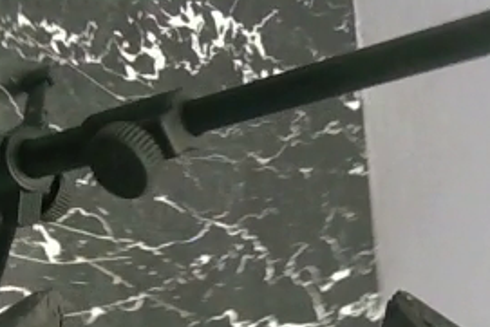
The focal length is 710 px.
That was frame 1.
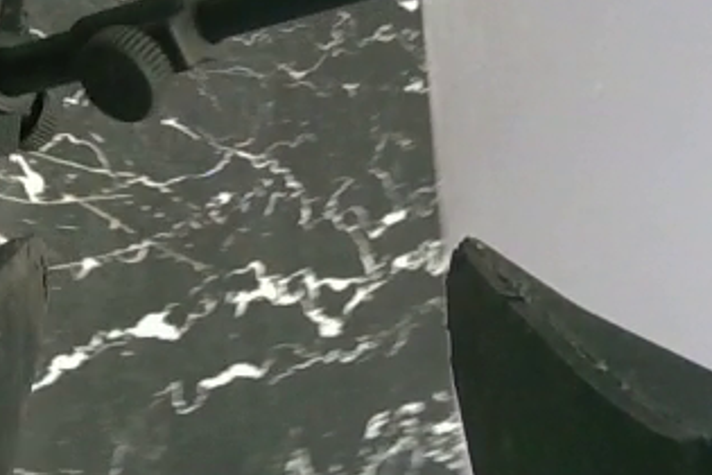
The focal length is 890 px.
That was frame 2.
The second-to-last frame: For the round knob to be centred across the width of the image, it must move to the right.
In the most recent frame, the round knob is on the left.
